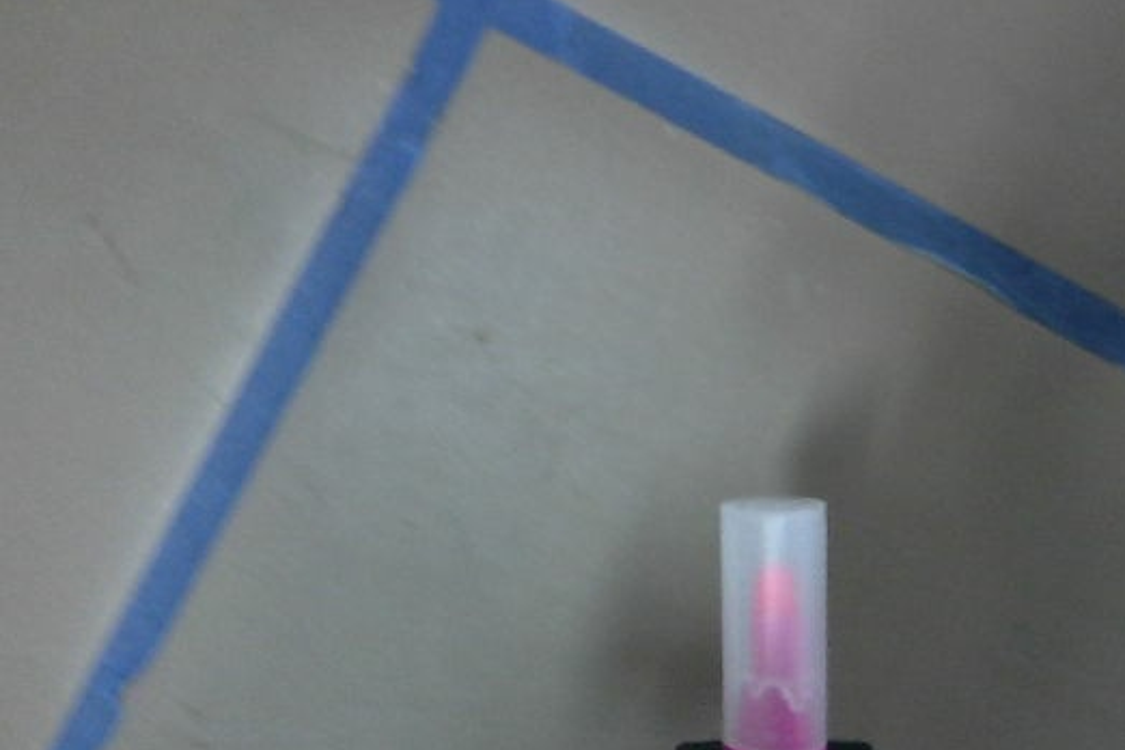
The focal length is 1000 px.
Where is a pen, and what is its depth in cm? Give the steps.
Position in the image: (772, 535)
Endpoints: (724, 730), (824, 729)
Apparent size = √((824 − 724)² + (730 − 729)²) = 100 px
True size ≈ 1.5 cm
Distance from the camera = focal length × true size / apparent size = 1000 × 1.5 / 100 = 15.0 cm
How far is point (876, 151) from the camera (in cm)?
19.1
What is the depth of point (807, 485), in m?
0.201
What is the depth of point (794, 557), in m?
0.147
